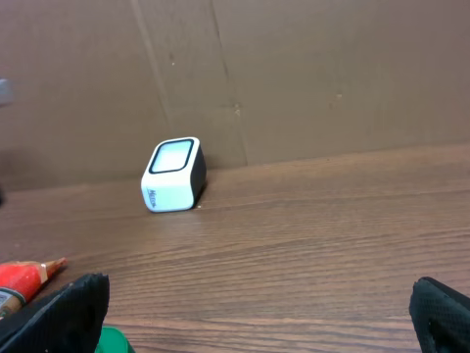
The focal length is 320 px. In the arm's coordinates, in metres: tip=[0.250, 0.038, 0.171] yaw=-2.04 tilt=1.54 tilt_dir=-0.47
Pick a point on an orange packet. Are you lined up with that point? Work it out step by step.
Orange packet: pixel (5, 288)
Where the gripper would land if lowered vertically: below the picture
Gap right in the picture: about -0.346 m
Gap up in the picture: about 0.209 m
Picture right, in the arm's axes = (cos(yaw), sin(yaw)) = (cos(-2.04), sin(-2.04)) = (-0.452, -0.892)
Picture up, in the arm's axes = (-sin(yaw), cos(yaw)) = (0.892, -0.452)
Move = gap right * picture right + gap up * picture up = -0.346 * (-0.452, -0.892) + 0.209 * (0.892, -0.452) = (0.343, 0.214) m
New position = tip + move = (0.250, 0.038) + (0.343, 0.214) = (0.593, 0.252) m
Distance to move = sqrt(0.343^2 + 0.214^2) = 0.404 m
Lined up (within 0.02 m)? 0.404 >= 0.02, so no
